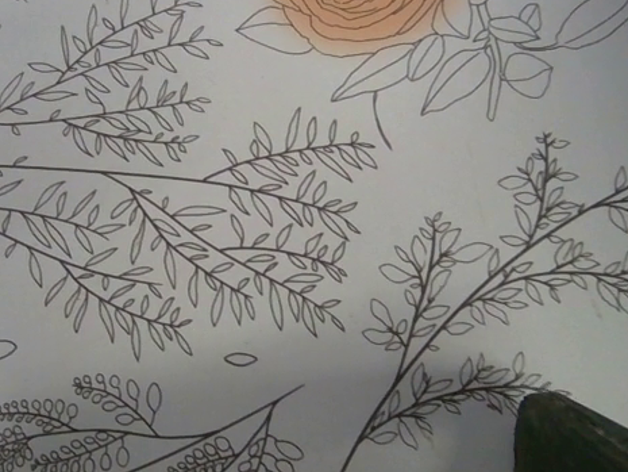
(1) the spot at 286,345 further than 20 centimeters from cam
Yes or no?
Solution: No
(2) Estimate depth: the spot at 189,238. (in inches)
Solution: Around 4.3 inches
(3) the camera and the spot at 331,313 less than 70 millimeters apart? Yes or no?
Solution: No
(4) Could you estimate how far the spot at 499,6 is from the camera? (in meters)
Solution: Around 0.121 meters
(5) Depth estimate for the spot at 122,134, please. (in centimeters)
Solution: Around 11.4 centimeters
